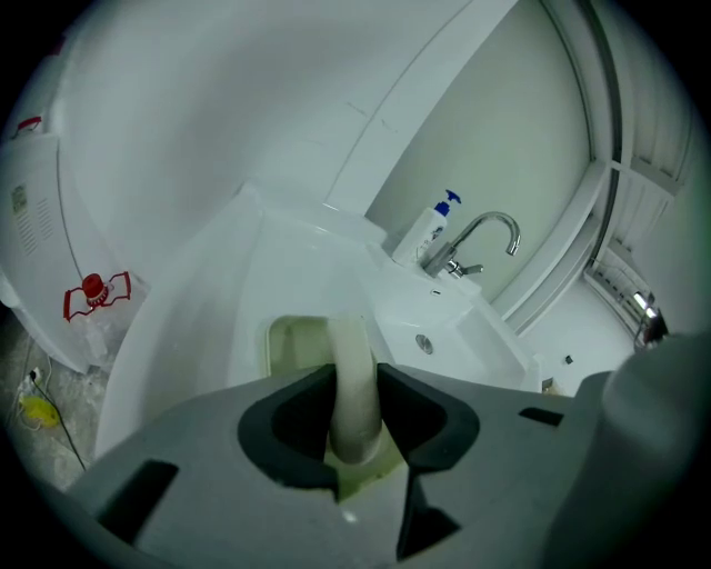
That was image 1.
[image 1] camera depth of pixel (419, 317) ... 51.7 cm
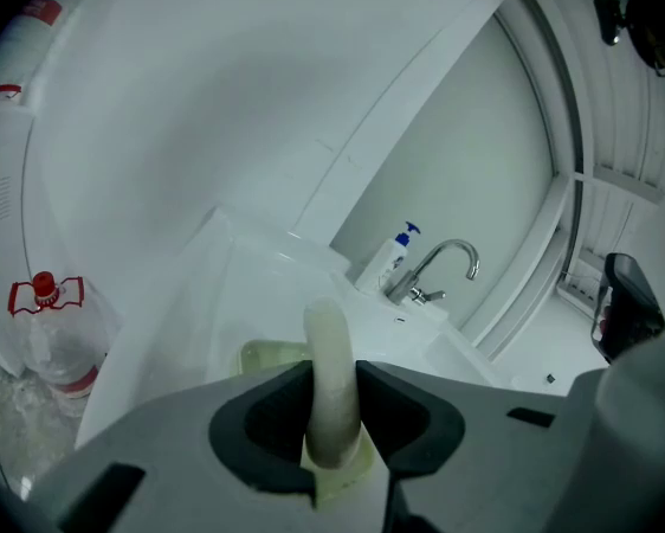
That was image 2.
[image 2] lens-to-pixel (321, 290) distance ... 38.3 cm
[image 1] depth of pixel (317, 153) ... 27.5 cm
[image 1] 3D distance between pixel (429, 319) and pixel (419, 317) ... 5.7 cm
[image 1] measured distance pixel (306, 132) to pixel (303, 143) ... 2.2 cm
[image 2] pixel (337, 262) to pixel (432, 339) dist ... 52.2 cm
